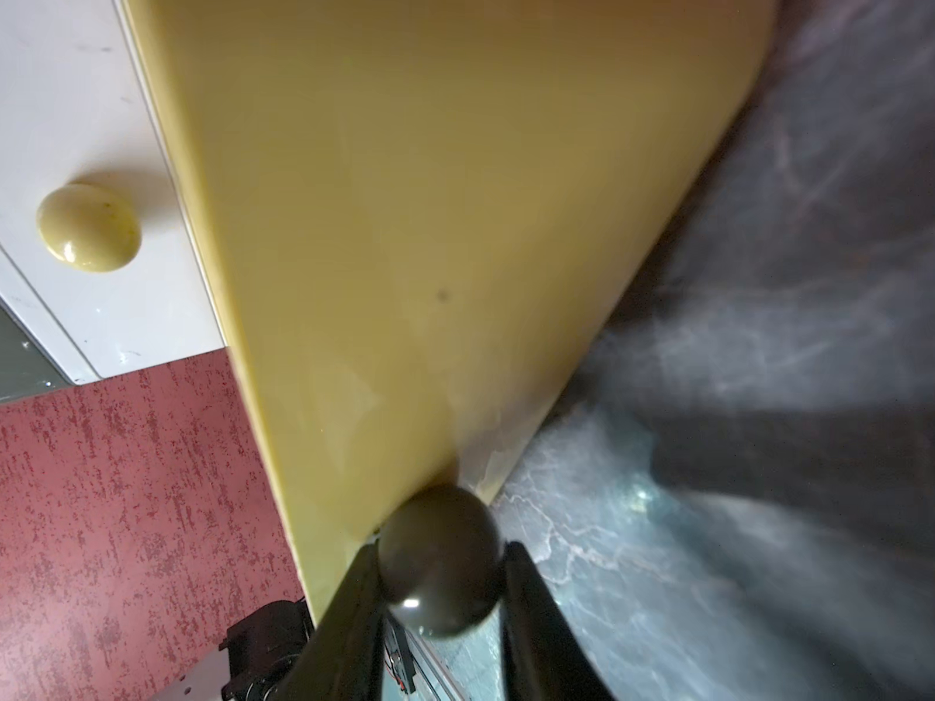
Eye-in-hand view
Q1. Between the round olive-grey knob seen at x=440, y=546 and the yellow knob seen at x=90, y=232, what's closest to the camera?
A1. In this photo, of the round olive-grey knob seen at x=440, y=546 and the yellow knob seen at x=90, y=232, the one closer to the camera is the round olive-grey knob.

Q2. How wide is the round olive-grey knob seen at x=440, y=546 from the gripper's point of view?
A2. For the round olive-grey knob seen at x=440, y=546, the width is 2.6 cm.

